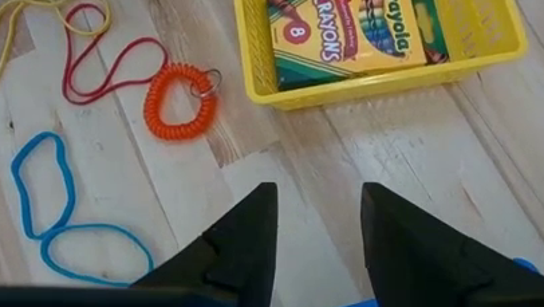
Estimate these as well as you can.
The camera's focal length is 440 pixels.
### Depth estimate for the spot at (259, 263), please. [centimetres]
Approx. 7 cm

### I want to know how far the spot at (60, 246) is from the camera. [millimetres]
Approx. 286 mm

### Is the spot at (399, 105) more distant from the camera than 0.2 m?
Yes

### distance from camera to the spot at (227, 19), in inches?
Approx. 12 in

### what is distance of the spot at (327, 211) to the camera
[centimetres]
Approx. 27 cm

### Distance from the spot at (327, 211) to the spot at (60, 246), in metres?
Approx. 0.17 m

